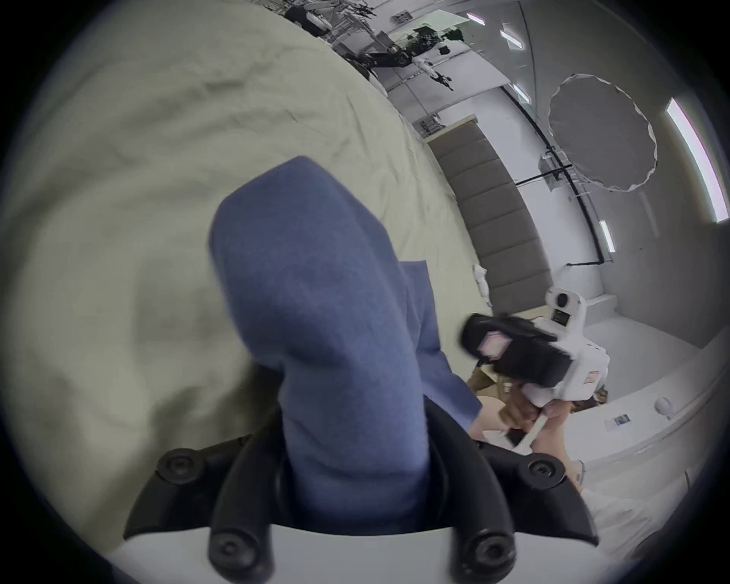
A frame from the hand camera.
(1) what depth is point x=405, y=156 at
(A) 47.5 cm
(B) 88.0 cm
Solution: A
(2) What is the true 3D distance from point x=320, y=117 to point x=453, y=356?
(A) 20.3 cm
(B) 5.2 cm
(C) 40.1 cm
(D) 10.2 cm
Solution: C
(3) How far is point x=405, y=156 located from point x=458, y=125?
(A) 206.7 cm
(B) 94.1 cm
Solution: B
(4) the depth at point x=320, y=117?
(A) 20.9 cm
(B) 9.7 cm
Solution: A
(5) Which is the far one, point x=458, y=125 or point x=453, y=356?
(A) point x=453, y=356
(B) point x=458, y=125
Solution: B
(6) From where this photo was taken, how far away is point x=326, y=136?
(A) 20.7 cm
(B) 10.4 cm
(C) 40.8 cm
Solution: A
